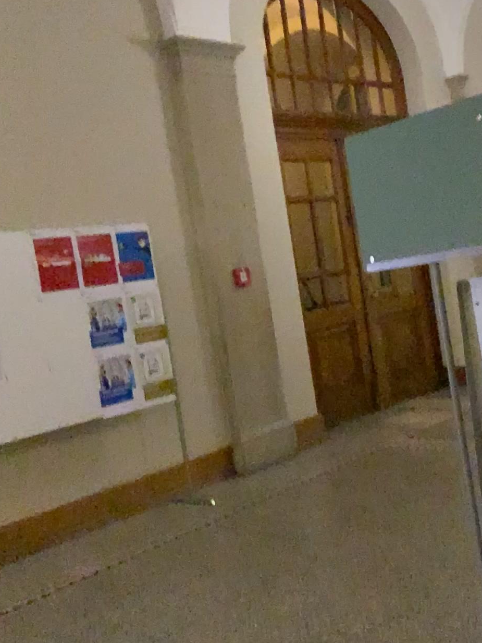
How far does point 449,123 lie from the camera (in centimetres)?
214

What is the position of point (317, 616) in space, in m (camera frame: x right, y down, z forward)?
(0.32, 1.25, 3.53)

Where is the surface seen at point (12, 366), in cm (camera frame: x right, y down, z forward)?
(-131, 26, 489)

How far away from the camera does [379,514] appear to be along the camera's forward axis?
4.83 metres

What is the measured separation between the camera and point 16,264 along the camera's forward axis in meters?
4.96

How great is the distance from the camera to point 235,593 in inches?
156

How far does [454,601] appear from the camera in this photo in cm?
346

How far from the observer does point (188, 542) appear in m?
4.90

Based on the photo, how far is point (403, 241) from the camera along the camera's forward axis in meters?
2.29

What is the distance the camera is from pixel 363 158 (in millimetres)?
2367

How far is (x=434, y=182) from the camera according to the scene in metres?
2.20
